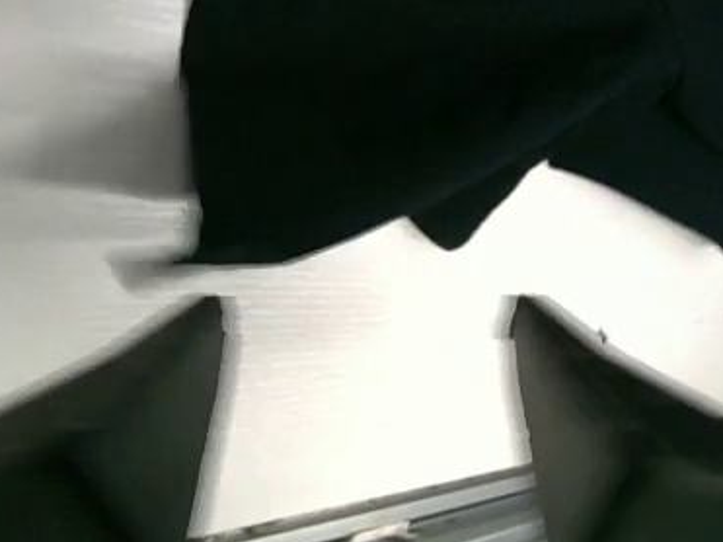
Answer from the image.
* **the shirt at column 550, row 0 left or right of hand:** Right.
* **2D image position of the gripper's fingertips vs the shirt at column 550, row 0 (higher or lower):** Lower.
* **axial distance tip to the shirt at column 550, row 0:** 138 mm.
